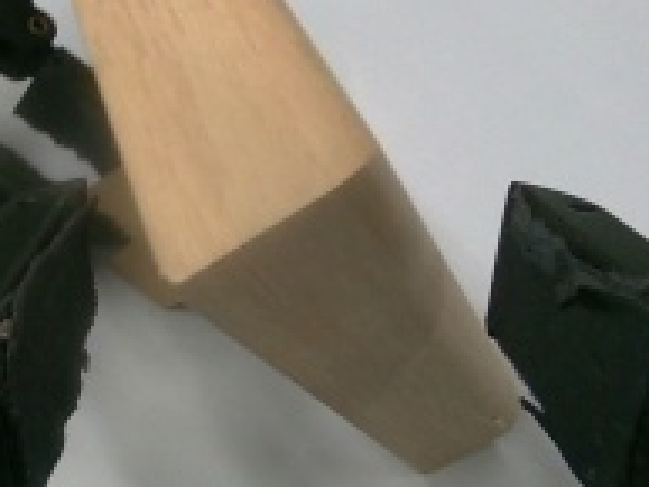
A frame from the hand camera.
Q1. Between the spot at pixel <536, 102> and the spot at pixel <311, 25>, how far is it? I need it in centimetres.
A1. 9.1 cm

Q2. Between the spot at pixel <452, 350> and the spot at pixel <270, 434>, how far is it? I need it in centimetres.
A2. 9.3 cm

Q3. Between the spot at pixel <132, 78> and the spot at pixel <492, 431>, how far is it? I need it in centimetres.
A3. 11.9 cm

